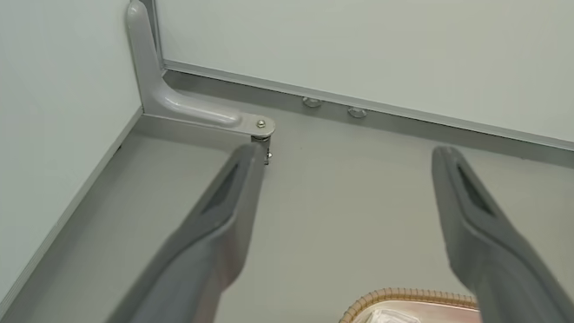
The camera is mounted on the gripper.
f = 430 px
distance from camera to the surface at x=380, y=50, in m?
0.679 m
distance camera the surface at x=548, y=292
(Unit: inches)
2.6 in
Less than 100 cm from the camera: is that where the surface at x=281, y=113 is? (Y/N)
Y
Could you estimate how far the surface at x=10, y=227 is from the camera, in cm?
45.4 cm
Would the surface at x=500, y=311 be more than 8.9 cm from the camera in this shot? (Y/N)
N
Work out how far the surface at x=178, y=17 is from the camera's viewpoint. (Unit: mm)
706 mm
